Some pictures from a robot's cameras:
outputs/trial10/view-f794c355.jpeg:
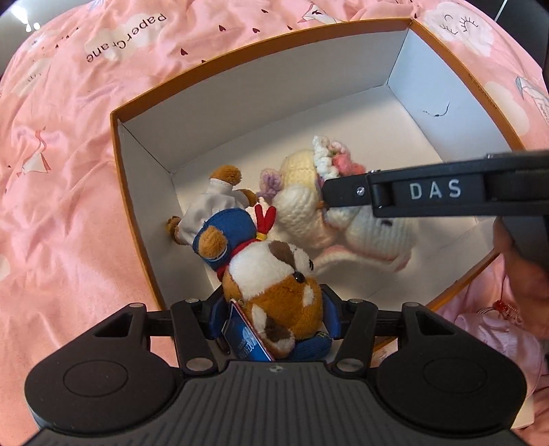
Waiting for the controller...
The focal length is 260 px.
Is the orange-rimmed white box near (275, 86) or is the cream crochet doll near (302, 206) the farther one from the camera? the orange-rimmed white box
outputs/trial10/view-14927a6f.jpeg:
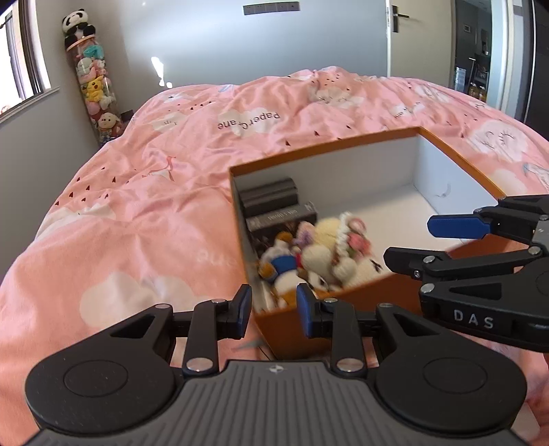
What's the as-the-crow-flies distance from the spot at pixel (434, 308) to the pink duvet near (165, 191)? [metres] ~0.419 m
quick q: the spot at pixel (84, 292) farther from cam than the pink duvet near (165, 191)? no
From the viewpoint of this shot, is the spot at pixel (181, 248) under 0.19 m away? no
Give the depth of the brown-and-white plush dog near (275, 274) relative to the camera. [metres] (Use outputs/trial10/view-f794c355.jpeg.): ~0.120 m
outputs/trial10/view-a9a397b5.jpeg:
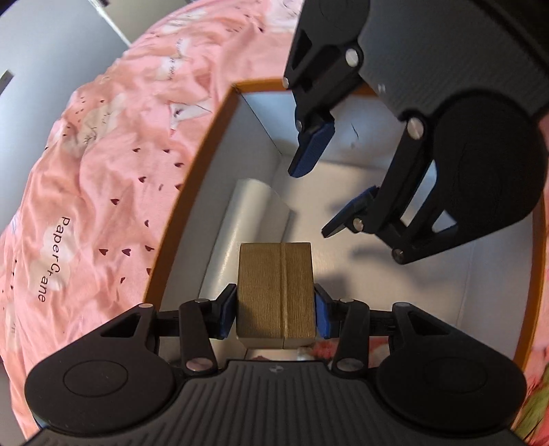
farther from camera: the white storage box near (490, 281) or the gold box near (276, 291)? the white storage box
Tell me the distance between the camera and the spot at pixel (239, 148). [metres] ~0.200 m
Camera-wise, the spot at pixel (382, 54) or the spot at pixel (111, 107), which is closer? the spot at pixel (382, 54)
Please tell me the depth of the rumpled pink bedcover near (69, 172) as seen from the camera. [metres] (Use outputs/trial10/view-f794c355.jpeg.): ~0.220 m
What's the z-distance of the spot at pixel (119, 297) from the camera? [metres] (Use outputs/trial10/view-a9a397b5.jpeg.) ~0.270 m
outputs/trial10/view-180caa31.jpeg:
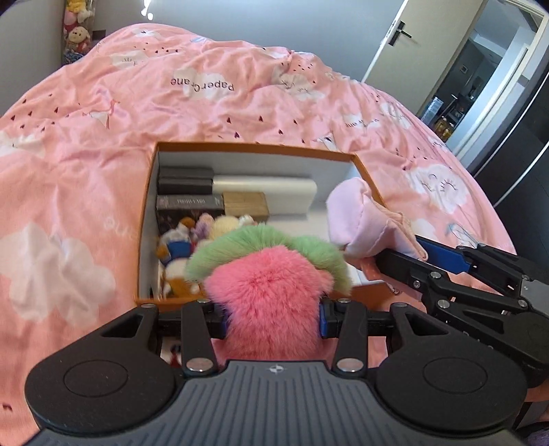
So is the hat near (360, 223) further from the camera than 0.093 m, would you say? yes
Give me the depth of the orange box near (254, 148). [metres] ~0.338 m
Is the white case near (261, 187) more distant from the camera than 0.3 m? yes
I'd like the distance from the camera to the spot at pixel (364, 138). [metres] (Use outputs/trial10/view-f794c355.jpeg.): ~0.262 m
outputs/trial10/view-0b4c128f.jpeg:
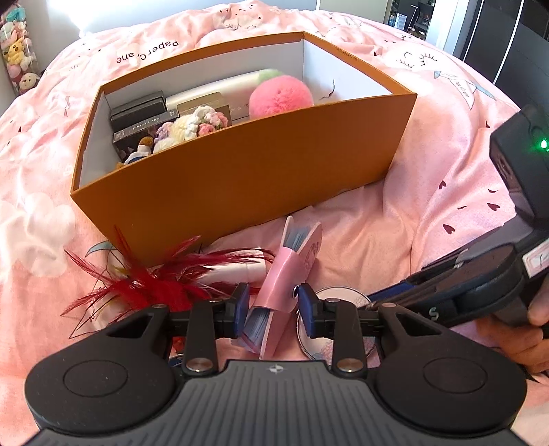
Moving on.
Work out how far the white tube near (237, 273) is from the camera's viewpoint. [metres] ~0.194 m
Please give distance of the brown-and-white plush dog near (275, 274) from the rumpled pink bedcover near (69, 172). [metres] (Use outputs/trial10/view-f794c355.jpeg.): ~0.275 m
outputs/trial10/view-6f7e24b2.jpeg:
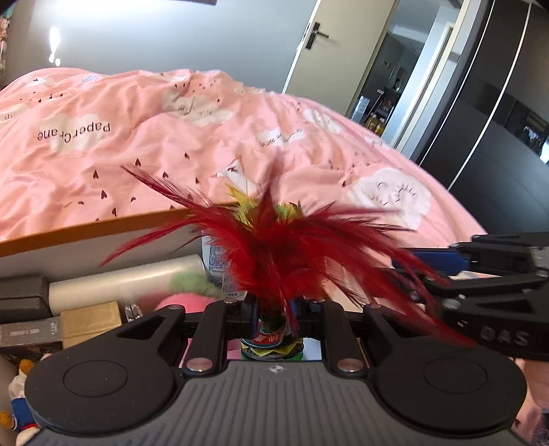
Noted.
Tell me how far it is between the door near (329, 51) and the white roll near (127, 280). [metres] ~2.292 m
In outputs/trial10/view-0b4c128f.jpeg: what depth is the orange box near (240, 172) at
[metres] ~0.186 m
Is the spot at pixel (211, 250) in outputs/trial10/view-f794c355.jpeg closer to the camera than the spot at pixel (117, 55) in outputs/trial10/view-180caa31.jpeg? yes
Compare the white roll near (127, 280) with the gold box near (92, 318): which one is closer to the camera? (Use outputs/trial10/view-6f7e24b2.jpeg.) the gold box
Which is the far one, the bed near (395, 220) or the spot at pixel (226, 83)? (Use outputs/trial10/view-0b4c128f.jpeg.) the spot at pixel (226, 83)
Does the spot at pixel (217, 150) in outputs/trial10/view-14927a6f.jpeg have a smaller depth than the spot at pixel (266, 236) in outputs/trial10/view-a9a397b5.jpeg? no
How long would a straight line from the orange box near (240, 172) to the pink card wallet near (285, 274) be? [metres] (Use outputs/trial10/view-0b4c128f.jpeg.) ~0.083 m
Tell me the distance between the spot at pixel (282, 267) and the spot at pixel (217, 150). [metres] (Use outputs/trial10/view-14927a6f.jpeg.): ~0.366 m
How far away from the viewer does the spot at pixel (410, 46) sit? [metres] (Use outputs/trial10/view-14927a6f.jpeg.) ~1.585 m
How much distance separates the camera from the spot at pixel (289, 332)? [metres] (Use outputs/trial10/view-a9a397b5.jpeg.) ~0.122 m
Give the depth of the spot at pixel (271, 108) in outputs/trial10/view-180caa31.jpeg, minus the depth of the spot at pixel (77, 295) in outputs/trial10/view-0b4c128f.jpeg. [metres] 0.443 m
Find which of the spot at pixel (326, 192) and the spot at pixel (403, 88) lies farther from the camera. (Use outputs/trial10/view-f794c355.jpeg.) the spot at pixel (403, 88)
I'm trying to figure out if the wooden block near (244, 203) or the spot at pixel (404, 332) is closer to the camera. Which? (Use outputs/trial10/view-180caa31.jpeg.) the spot at pixel (404, 332)
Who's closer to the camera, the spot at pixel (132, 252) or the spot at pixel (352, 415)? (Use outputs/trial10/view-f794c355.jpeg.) the spot at pixel (352, 415)
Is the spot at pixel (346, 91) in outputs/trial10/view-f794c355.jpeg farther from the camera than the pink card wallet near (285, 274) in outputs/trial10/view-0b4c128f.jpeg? yes
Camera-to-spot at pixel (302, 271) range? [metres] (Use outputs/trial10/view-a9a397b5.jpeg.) ~0.140 m
